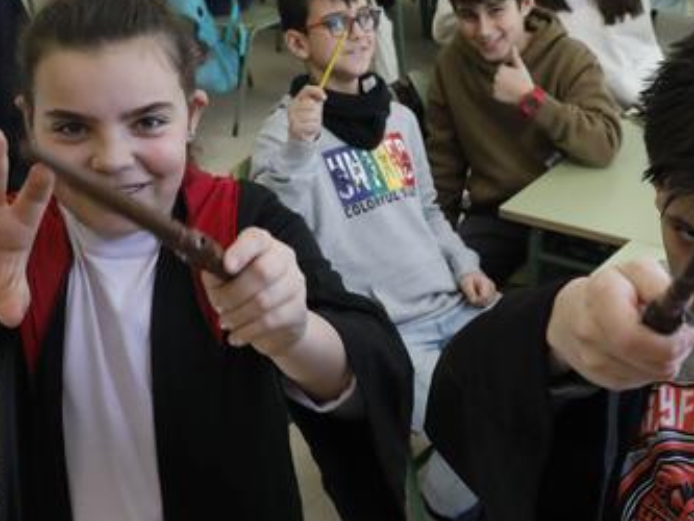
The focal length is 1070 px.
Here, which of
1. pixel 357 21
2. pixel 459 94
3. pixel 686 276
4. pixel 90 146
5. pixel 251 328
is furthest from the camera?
pixel 459 94

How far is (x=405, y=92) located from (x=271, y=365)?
1735 mm

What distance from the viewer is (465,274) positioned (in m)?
2.35

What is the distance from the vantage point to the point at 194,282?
111cm

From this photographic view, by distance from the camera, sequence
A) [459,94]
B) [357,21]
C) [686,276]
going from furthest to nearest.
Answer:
[459,94] > [357,21] > [686,276]

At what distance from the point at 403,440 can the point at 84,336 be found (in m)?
0.35

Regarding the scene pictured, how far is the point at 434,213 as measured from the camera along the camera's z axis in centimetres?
236

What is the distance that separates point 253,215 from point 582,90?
1575 millimetres

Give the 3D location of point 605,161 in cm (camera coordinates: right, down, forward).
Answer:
(59, -23, 243)

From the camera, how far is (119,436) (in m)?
1.12

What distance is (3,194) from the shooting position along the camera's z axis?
2.96 feet

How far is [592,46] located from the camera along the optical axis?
9.89 ft

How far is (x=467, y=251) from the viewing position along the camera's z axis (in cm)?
239

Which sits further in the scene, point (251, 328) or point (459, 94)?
point (459, 94)

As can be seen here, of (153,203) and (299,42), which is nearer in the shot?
(153,203)

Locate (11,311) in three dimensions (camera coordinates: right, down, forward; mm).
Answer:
(-291, 44, 952)

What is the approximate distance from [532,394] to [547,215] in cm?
138

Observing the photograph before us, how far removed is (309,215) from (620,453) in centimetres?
126

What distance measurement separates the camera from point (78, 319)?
111 centimetres

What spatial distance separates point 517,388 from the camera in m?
0.91

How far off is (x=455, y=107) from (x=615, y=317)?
1945mm

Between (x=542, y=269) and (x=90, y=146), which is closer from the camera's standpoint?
(x=90, y=146)

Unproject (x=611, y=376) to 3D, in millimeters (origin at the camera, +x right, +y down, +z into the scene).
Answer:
(199, 87, 794)
